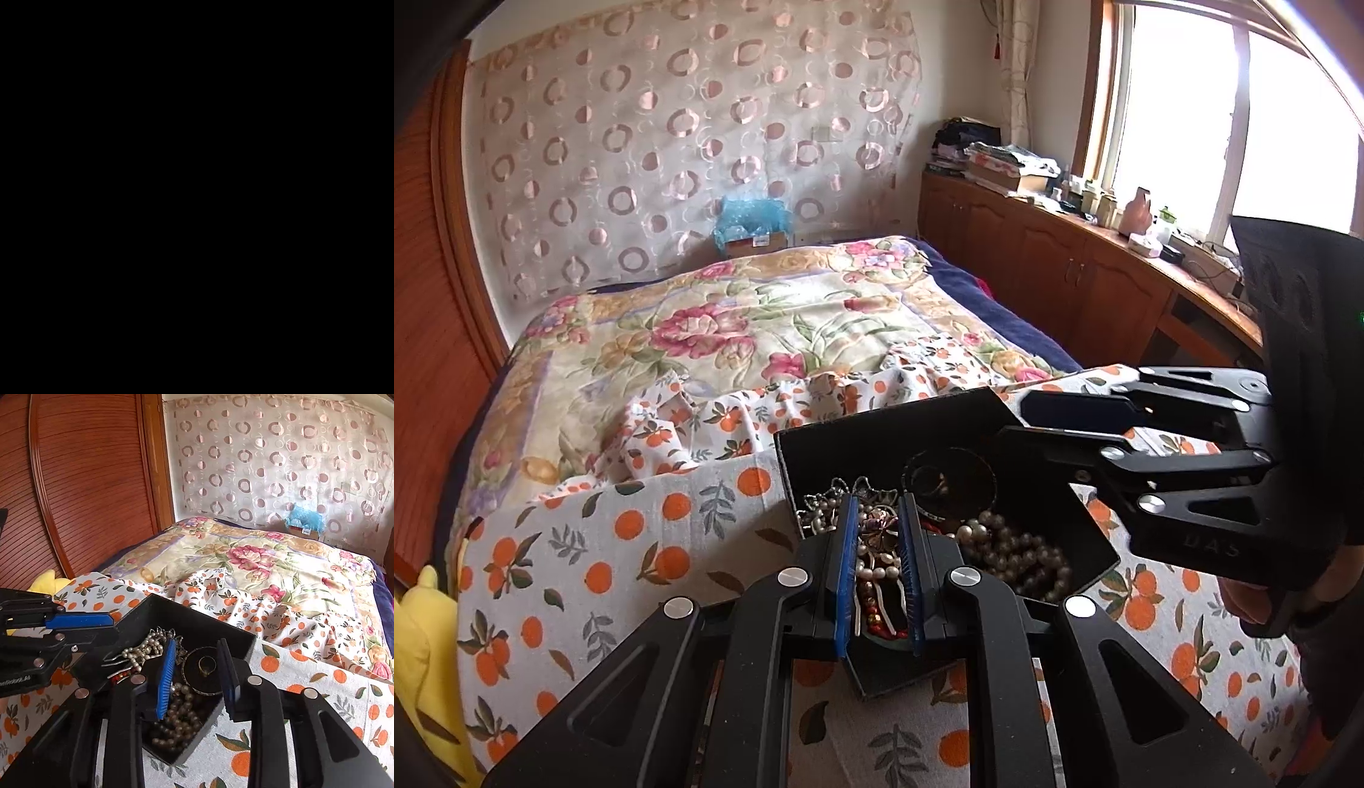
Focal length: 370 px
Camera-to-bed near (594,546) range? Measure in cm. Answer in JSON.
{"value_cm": 16.9}
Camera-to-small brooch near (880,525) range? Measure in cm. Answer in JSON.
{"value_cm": 18.4}
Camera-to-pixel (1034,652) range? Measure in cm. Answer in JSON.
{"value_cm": 6.5}
